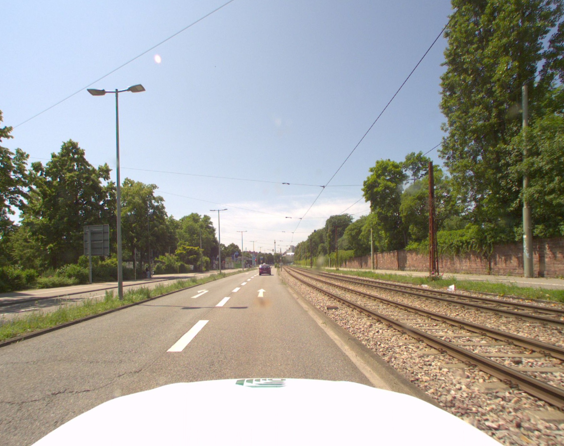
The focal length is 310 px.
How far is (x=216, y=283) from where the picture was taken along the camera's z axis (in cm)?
2597

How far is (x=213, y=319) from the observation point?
7915 millimetres

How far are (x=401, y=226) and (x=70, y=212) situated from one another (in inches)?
1562

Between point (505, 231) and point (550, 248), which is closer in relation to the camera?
point (550, 248)

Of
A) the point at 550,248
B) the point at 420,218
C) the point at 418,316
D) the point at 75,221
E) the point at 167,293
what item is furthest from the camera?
the point at 75,221

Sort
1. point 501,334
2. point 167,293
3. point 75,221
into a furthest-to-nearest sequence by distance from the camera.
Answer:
point 75,221, point 167,293, point 501,334

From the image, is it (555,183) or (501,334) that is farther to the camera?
(555,183)

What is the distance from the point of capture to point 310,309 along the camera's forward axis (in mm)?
9725

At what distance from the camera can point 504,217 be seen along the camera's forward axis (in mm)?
20265

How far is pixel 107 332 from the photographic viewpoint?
6.19 meters

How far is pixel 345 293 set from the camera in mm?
14668

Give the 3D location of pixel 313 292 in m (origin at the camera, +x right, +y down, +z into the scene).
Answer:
(1.46, 3.33, 14.71)

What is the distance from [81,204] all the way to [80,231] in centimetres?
627

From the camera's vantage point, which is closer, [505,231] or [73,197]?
[505,231]

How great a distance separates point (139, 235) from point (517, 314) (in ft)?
145

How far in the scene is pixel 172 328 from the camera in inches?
264

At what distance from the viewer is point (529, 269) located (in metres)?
17.6

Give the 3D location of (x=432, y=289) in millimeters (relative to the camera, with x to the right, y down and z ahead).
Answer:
(7343, 3307, 15634)

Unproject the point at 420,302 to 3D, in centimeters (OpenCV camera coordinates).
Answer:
(456, 265, 1048)

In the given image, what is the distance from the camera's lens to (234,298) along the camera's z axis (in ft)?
42.7

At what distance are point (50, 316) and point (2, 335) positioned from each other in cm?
162

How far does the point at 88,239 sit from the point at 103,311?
2385 cm

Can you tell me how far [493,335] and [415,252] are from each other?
28301mm
